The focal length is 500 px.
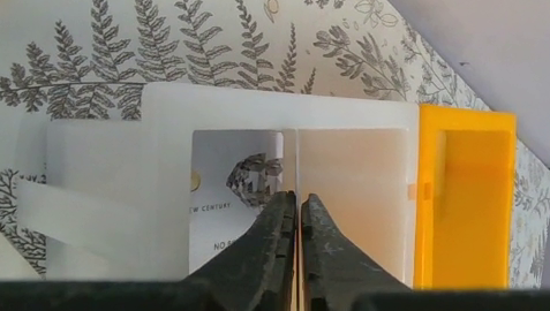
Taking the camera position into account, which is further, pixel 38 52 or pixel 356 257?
pixel 38 52

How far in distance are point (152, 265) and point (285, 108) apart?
0.172ft

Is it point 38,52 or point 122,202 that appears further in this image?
point 38,52

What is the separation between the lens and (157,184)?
0.111 metres

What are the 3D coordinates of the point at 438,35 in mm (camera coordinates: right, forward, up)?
(123, 362, 90)

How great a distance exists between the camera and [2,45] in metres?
0.155

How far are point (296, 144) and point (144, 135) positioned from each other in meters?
0.114

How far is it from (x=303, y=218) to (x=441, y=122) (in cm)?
10.7

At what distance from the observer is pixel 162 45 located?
0.643ft

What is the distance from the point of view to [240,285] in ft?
0.262

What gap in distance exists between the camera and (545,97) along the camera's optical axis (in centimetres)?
42.2

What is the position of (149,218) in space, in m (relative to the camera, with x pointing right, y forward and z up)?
(-0.028, 0.114, -0.014)

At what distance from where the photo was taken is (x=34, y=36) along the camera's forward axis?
0.162 meters

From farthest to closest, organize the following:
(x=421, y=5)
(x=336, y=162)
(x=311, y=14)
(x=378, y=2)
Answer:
1. (x=421, y=5)
2. (x=378, y=2)
3. (x=311, y=14)
4. (x=336, y=162)

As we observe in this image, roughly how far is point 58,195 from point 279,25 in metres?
0.138

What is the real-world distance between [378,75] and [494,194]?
10.0cm

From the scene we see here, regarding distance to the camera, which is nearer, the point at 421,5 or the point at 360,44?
the point at 360,44

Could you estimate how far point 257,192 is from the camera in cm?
21.6

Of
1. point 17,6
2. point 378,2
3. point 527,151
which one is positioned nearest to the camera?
point 17,6

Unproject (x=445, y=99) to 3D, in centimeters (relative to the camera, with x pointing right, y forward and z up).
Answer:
(13.6, 38.7, 4.5)

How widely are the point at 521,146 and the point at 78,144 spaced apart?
1.678ft

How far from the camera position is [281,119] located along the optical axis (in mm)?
134

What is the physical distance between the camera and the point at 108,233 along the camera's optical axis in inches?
5.08
